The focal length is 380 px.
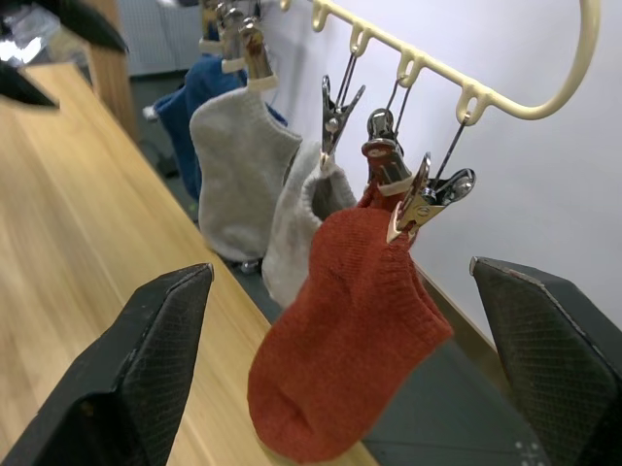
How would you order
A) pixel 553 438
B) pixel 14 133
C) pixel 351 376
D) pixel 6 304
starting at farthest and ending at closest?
pixel 14 133 → pixel 6 304 → pixel 351 376 → pixel 553 438

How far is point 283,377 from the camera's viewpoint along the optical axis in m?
0.262

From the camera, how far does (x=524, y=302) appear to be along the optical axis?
80 mm

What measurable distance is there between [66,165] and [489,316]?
20.61 inches

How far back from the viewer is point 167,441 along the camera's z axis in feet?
0.243

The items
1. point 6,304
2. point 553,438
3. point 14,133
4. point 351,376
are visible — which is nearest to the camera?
point 553,438

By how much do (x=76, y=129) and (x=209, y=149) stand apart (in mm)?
299

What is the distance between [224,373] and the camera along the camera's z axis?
0.328m

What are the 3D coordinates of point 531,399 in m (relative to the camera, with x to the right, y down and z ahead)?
(0.045, 0.035, 0.078)

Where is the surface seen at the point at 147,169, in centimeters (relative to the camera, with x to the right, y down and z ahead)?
(-21.4, -8.1, 48.7)

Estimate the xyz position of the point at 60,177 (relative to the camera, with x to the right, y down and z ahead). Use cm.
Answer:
(-30.6, -6.6, 45.4)

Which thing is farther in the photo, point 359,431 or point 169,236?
point 169,236

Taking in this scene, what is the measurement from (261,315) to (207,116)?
0.191m

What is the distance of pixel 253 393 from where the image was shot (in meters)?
0.286

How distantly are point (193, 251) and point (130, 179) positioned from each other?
145mm

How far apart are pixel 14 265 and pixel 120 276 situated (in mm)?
101

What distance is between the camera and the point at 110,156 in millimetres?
493

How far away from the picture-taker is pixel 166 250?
1.330 feet

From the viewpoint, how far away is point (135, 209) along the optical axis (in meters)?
0.438

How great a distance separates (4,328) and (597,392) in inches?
16.14

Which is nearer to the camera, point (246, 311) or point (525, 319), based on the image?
point (525, 319)

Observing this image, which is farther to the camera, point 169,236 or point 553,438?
point 169,236

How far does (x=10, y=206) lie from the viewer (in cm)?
41.1
